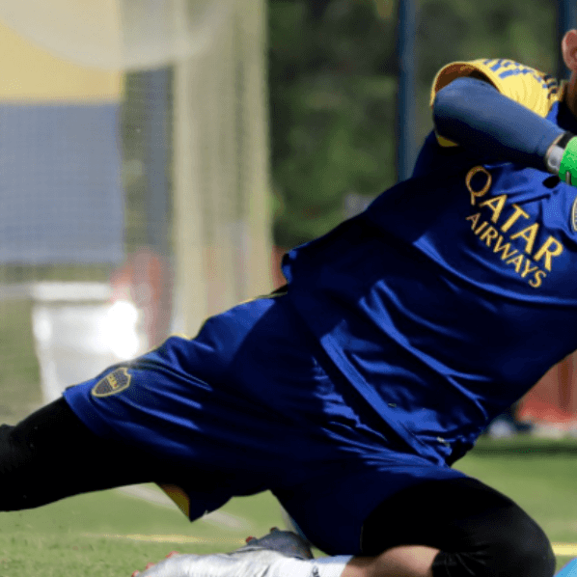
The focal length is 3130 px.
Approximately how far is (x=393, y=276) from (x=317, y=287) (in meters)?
0.27

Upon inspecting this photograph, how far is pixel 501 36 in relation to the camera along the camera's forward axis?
212ft

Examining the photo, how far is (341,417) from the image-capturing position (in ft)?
26.8

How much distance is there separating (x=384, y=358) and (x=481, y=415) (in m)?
0.31

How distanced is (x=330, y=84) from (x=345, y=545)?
56.0 m

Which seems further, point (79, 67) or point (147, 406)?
point (79, 67)

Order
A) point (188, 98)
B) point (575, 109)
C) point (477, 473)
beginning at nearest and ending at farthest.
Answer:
point (575, 109)
point (477, 473)
point (188, 98)

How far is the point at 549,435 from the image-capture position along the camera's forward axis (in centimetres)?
2557

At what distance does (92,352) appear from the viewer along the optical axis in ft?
77.1

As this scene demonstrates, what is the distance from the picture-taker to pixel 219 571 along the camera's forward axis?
8.27 m

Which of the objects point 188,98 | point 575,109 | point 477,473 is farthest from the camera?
point 188,98

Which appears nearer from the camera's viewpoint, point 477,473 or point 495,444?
point 477,473

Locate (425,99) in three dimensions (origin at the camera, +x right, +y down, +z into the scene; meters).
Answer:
(2.38, -3.29, 54.57)

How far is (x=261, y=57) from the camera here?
2375 cm

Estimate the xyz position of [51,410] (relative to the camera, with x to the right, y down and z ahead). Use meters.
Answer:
(-0.64, 0.33, 8.44)

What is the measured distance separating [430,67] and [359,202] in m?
38.1

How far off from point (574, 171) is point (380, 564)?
1.63 m

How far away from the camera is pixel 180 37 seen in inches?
934

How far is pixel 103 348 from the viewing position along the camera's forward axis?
2319cm

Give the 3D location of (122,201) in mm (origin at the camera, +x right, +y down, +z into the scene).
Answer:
(-1255, -658, 23575)

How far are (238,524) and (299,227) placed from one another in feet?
147

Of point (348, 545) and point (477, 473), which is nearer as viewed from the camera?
point (348, 545)

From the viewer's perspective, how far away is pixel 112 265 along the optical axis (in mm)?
23438
